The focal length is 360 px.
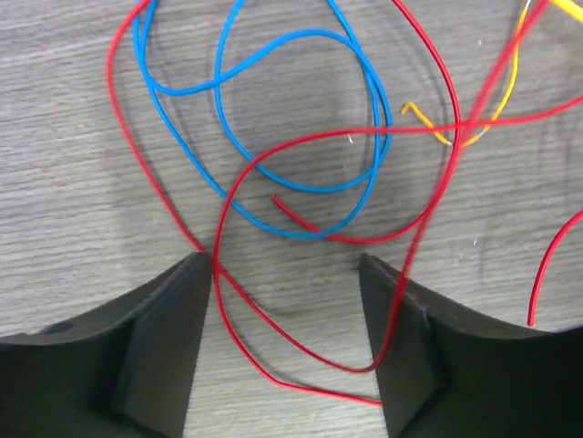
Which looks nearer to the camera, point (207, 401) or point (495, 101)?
point (495, 101)

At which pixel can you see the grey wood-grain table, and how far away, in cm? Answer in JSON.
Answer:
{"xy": [65, 164], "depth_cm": 14.4}

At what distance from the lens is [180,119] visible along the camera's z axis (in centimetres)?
14.1

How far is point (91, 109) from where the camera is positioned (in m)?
0.140

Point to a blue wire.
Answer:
(219, 102)

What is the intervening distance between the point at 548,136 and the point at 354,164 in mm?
79

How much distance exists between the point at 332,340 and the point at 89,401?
11.5cm

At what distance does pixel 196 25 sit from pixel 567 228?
0.566ft

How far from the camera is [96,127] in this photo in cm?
14.1

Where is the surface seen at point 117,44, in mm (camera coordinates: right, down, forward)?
(-66, -67, 135)

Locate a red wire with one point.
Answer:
(249,301)

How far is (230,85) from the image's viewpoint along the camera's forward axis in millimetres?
138

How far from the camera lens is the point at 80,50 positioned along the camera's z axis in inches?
5.32

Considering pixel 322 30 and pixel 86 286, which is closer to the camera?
pixel 322 30

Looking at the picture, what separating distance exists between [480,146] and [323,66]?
2.79 inches

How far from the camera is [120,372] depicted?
0.070 metres

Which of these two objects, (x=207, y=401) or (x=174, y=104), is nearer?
(x=174, y=104)

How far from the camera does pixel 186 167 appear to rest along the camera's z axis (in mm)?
145

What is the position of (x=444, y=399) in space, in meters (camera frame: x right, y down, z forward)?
(0.030, 0.035, 0.069)

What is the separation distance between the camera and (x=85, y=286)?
15.5 cm
